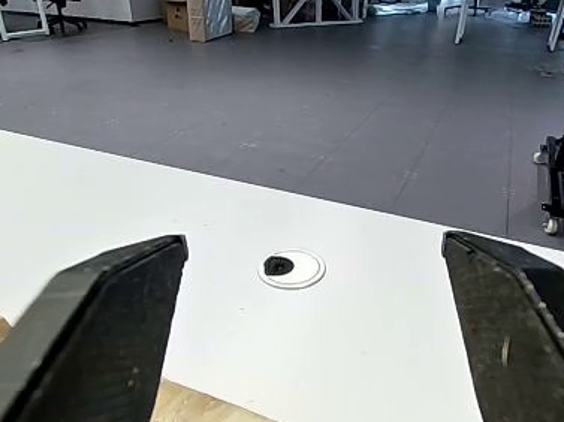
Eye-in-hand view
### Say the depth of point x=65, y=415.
The depth is 6.2 centimetres.

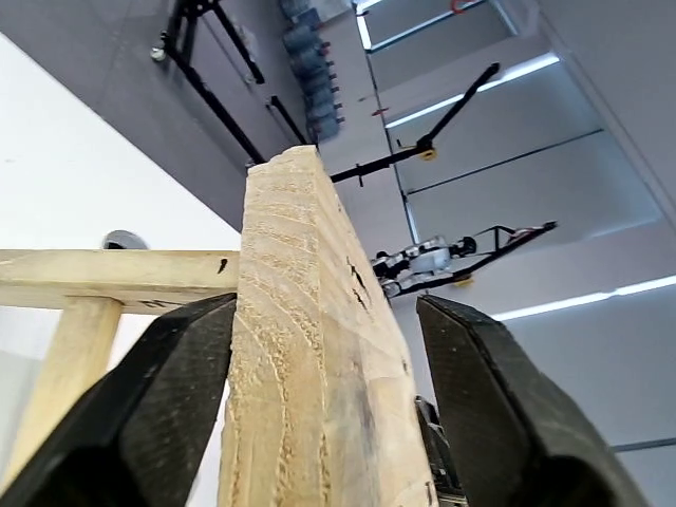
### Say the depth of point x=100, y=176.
The depth is 31.6 centimetres.

